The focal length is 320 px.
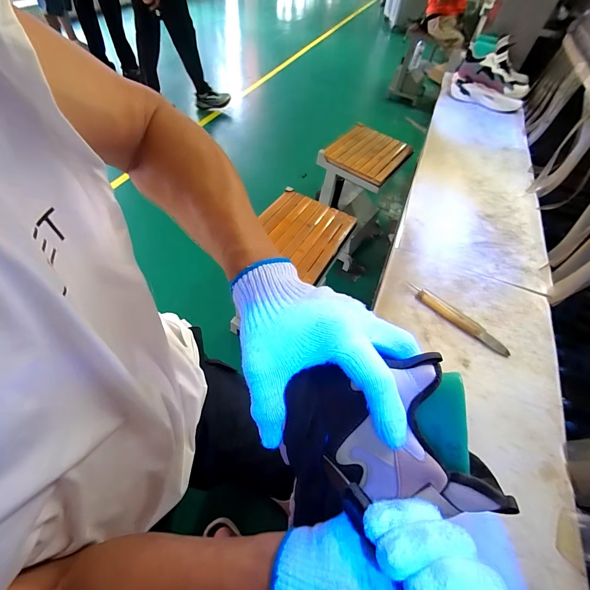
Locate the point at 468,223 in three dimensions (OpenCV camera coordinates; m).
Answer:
(0.396, -0.163, 0.729)

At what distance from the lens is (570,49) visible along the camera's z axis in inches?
39.23

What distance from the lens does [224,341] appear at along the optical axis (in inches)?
51.32

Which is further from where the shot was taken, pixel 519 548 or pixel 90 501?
pixel 519 548

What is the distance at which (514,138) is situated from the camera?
1.045m

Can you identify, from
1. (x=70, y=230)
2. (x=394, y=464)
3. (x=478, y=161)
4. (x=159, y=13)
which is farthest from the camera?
(x=159, y=13)

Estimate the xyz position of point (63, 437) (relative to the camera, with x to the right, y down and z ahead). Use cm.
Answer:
(-16.9, 10.4, 23.3)

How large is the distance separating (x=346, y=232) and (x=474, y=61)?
815 millimetres

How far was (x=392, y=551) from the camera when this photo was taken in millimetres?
185

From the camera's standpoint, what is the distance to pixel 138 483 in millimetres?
343

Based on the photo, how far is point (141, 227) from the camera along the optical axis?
4.289ft

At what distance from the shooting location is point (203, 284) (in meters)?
1.335

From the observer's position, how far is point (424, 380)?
235mm

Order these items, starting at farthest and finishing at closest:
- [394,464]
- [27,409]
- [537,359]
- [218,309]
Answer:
[218,309] → [537,359] → [394,464] → [27,409]

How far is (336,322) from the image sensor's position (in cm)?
23.2

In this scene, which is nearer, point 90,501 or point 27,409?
point 27,409

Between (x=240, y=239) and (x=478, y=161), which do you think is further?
(x=478, y=161)

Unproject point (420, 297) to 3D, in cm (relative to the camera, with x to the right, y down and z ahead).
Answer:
(22.3, 0.4, 56.4)

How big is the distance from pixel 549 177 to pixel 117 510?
3.616ft

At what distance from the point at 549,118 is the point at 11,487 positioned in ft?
4.689

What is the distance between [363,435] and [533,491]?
1.066 ft

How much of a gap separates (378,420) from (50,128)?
301 mm

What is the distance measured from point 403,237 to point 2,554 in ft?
2.258
